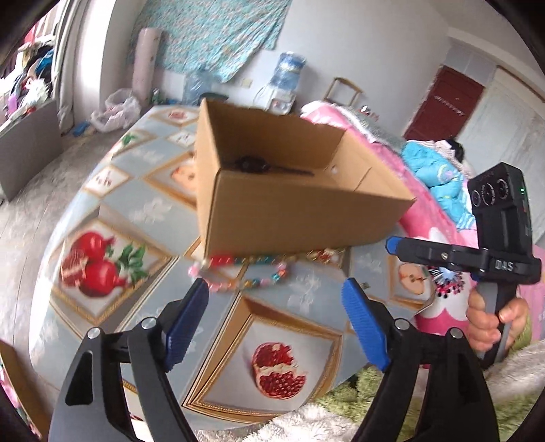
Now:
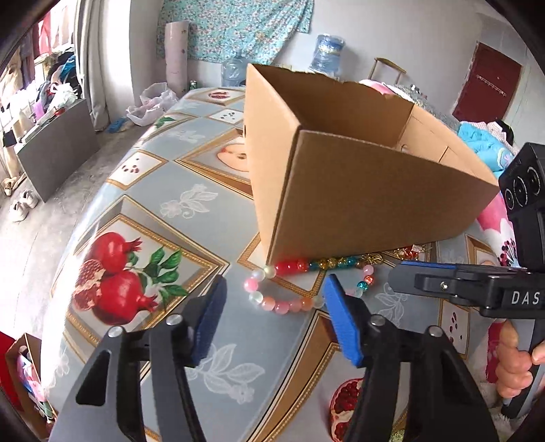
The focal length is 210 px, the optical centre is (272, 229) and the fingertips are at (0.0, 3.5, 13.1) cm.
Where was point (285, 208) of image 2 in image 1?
[212, 224]
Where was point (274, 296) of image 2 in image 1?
[209, 279]
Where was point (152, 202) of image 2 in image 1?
[122, 210]
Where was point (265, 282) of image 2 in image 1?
[203, 270]
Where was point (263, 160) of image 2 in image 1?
[203, 185]
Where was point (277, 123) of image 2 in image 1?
[209, 161]
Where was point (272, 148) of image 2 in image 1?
[207, 181]
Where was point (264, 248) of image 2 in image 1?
[202, 247]
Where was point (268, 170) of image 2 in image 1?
[204, 195]
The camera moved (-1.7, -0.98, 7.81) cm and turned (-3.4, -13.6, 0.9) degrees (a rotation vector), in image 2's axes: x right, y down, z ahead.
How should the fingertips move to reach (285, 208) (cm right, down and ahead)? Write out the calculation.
Match in image 1: (212, 224)
Lens distortion: too large to triangulate
Estimated depth ≈ 12.4 cm
Right of the camera = (x - centre x) · depth / focal length = (285 - 272) · 12.4 / 210 = 0.8 cm
Down from the camera = (y - centre y) · depth / focal length = (208 - 229) · 12.4 / 210 = -1.2 cm
Offset = (right, down, depth) - fingertips = (0.8, -1.2, 12.4) - (0.0, 3.5, 13.1) = (0.8, -4.7, -0.7) cm
Would the fingertips close on that exact spot? no
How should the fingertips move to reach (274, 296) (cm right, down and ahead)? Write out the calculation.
Match in image 1: (209, 279)
Lens distortion: small
Without the rotation = (209, 279) rotated by (3.4, 13.6, -0.9) degrees = (262, 265)
Disparity in y = 265 - 296 = -31 px
Pixels from centre = 265 - 229 = 36 px
Depth = (focal length · move down - pixels from centre · move ahead) / disparity = (210 · (-0.98) - 36 · 7.81) / (-31) = (-205.8 - 281.16) / (-31) = -486.96 / (-31) = 15.7 cm
Right of the camera ≈ 0.2 cm
Down from the camera ≈ 5.2 cm
Offset = (right, down, depth) - fingertips = (0.2, 5.2, 15.7) - (0.0, 3.5, 13.1) = (0.2, 1.7, 2.6) cm
Would the fingertips close on that exact spot? no
